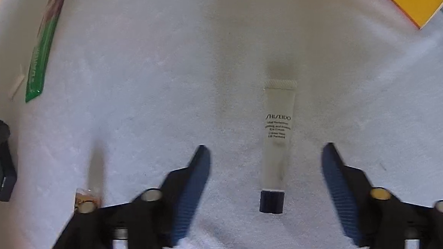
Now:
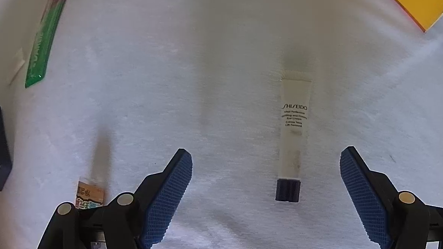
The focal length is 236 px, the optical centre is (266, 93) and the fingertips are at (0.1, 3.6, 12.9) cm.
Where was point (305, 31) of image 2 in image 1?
[291, 37]
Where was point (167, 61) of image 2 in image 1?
[157, 73]
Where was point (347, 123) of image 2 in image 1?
[335, 131]
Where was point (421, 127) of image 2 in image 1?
[416, 133]
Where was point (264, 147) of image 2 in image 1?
[249, 158]
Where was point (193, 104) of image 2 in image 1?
[182, 116]
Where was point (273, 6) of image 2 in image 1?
[260, 12]
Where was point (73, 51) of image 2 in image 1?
[69, 65]
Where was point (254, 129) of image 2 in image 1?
[240, 140]
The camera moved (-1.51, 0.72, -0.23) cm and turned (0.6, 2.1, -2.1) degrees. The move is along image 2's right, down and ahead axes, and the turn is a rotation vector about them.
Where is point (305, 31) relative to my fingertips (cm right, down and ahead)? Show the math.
Same point in image 1: (291, 37)
Lens distortion: small
Corrected for the turn = (291, 37) rotated by (-0.6, -2.1, 2.1) degrees = (284, 41)
Parallax in x = 284 - 305 = -21 px
Pixels from centre = 284 - 266 = 18 px
Depth = (focal length * move right - pixels from centre * move ahead) / parallax = (236 * (-1.51) - 18 * (-0.23)) / (-21) = (-356.36 - (-4.14)) / (-21) = -352.22 / (-21) = 16.8 cm
Right of the camera ~ 2.9 cm
Down from the camera ~ -4.5 cm
Offset = (right, down, depth) - fingertips = (2.9, -4.5, 16.8) - (0.1, 3.6, 12.9) = (2.8, -8.1, 3.9) cm
Is that point where the fingertips would close? no
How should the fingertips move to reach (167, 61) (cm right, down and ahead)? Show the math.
Same point in image 1: (157, 73)
Lens distortion: too large to triangulate
Depth by eye ~ 15.6 cm
Right of the camera ~ -7.0 cm
Down from the camera ~ -2.2 cm
Offset = (right, down, depth) - fingertips = (-7.0, -2.2, 15.6) - (0.1, 3.6, 12.9) = (-7.1, -5.8, 2.7) cm
Is that point where the fingertips would close? no
